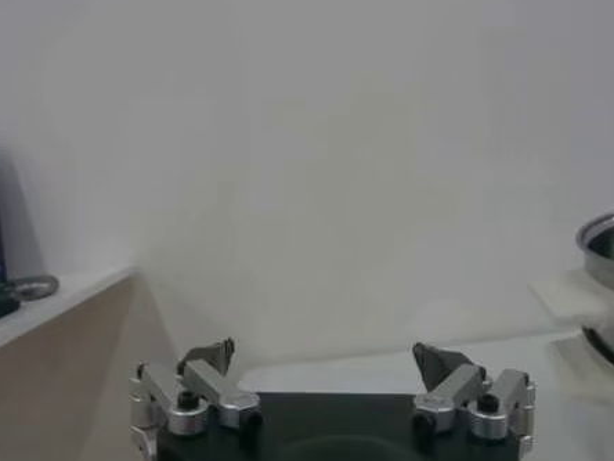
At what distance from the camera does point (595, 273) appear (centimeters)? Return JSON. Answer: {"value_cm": 32.5}
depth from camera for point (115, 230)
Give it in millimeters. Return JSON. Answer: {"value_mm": 768}
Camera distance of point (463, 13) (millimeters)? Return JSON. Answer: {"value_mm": 614}
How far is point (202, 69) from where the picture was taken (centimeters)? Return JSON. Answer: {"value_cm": 69.5}
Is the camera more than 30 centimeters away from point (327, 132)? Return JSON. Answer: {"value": true}
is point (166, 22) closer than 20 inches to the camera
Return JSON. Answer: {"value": false}
